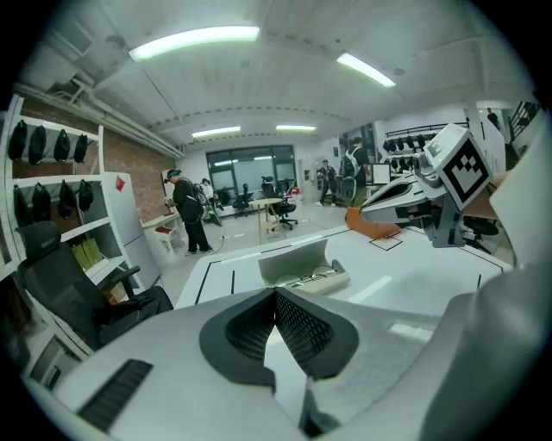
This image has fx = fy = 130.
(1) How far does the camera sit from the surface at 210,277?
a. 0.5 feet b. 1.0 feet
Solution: b
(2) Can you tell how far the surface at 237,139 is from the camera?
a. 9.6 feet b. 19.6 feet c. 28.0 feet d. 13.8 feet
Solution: d
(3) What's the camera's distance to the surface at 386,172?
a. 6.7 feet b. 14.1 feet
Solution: a
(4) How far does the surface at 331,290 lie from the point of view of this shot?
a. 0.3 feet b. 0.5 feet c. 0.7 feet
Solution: c
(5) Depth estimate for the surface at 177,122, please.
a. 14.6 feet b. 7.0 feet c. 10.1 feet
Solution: b
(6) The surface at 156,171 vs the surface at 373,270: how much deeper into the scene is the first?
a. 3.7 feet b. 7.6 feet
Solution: b
